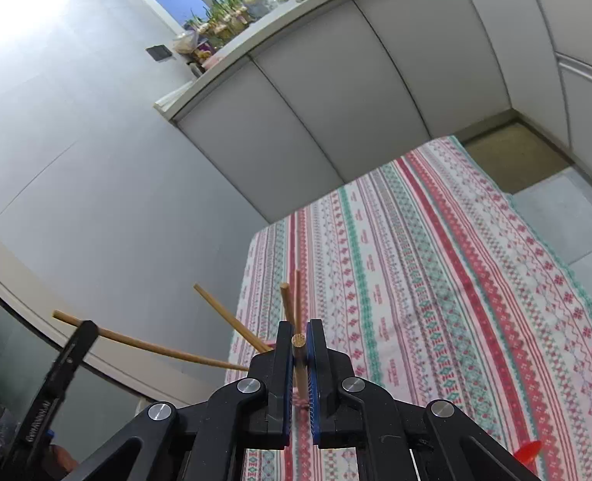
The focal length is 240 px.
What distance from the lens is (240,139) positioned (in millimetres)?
939

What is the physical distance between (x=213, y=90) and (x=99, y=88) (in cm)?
41.5

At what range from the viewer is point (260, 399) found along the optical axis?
0.070 m

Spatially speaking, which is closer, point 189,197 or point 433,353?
point 433,353

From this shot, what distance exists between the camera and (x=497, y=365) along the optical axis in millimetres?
217

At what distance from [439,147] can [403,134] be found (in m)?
0.414

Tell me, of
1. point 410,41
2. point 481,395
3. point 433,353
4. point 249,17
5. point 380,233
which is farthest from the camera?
point 249,17

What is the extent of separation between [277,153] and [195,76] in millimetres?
665

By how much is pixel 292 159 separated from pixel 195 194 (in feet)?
1.251

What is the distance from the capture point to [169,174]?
80.6 centimetres

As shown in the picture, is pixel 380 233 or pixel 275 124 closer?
pixel 380 233

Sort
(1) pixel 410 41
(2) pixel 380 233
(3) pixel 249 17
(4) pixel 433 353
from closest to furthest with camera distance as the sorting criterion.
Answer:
(4) pixel 433 353
(2) pixel 380 233
(1) pixel 410 41
(3) pixel 249 17

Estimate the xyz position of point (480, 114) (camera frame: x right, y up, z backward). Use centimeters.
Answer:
(71.8, 49.7, -78.6)

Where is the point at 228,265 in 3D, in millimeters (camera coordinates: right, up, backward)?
(-232, -85, -908)

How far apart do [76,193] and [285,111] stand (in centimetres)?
71.1

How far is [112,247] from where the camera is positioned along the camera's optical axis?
1.828ft

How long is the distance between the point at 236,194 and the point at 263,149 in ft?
0.761

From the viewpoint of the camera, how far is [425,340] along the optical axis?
30.1 centimetres

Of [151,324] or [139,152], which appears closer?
[151,324]

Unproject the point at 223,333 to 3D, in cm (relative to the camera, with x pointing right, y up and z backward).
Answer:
(-22.1, -28.2, -76.4)

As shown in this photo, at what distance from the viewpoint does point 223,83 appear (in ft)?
2.618

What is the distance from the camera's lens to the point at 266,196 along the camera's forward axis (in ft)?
3.578

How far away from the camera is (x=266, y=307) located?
1.817ft
